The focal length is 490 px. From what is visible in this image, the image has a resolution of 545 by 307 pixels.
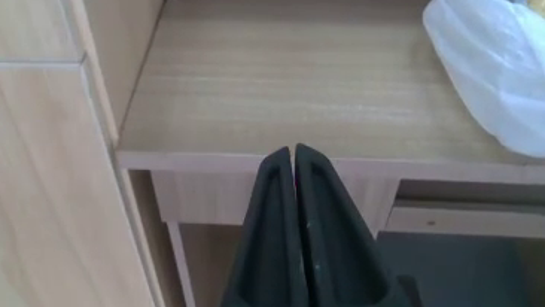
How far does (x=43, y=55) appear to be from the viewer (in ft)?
1.385

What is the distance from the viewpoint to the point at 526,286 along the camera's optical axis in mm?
1122

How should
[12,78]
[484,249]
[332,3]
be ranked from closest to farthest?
[12,78], [332,3], [484,249]

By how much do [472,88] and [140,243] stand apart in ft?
1.363

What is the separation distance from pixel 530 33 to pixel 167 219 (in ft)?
1.372

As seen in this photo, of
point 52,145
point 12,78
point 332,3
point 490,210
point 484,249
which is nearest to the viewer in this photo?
point 12,78

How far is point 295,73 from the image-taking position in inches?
23.40

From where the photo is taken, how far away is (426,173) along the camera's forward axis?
51.3cm

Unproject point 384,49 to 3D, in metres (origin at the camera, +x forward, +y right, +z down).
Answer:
(0.634, 0.138, -0.123)

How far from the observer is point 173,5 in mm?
685

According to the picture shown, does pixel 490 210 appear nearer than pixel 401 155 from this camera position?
No

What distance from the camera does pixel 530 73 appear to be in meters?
0.456

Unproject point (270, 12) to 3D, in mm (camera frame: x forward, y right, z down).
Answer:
(680, -3, -182)

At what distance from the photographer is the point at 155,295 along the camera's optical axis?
0.701 meters

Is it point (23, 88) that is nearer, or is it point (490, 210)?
point (23, 88)

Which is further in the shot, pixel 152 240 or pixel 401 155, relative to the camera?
pixel 152 240

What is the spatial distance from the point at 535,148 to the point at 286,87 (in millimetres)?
257

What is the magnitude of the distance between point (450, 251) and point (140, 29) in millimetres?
899

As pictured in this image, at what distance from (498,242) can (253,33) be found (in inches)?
33.97

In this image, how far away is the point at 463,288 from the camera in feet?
3.649

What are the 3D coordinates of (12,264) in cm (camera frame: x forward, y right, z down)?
(64.2, -34.6, 15.0)

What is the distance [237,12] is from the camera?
0.677 m

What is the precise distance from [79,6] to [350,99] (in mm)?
297
